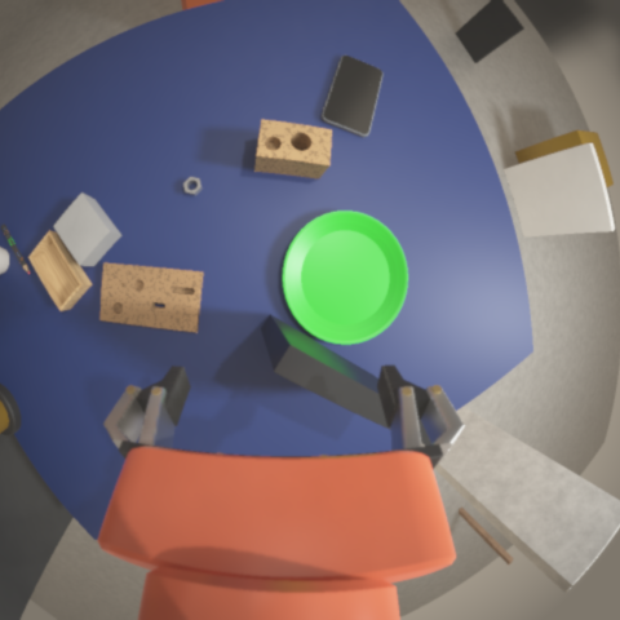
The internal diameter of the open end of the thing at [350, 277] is 15.8 cm.
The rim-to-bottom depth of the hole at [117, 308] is 0.8 cm.
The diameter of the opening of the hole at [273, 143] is 1.8 cm.
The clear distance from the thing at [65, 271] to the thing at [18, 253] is 2.4 cm.
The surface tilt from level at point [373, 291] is 0°.
